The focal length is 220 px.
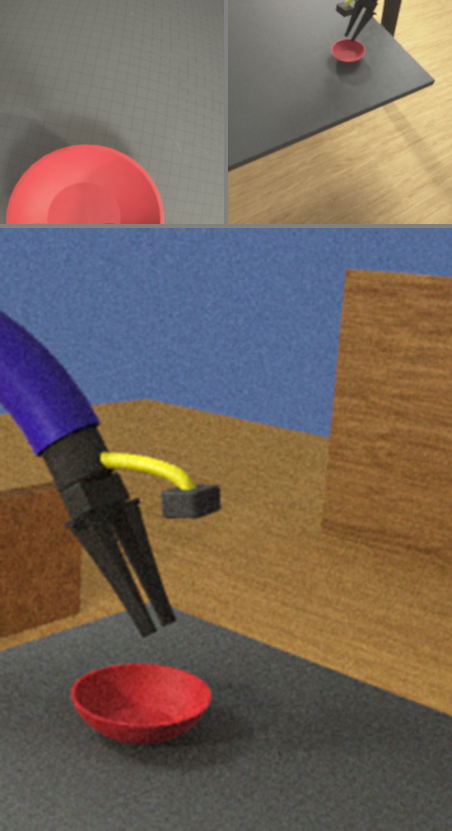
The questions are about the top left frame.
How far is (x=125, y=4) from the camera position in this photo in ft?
0.916

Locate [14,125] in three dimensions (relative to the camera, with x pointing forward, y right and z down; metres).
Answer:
(0.204, -0.096, 0.011)

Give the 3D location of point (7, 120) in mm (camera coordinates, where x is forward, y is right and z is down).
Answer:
(204, -104, 6)

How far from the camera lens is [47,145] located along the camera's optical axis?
20.4cm

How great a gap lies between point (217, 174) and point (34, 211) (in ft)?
0.661

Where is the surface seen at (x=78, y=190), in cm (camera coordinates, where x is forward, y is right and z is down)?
(19.2, -3.0, 7.3)

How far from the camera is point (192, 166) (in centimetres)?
22.6

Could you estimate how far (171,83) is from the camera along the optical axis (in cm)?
25.2

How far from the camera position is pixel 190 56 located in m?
0.271

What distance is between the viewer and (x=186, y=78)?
259mm

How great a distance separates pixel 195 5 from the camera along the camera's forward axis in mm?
310

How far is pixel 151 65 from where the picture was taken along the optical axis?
25.4 cm

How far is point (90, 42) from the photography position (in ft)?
0.816
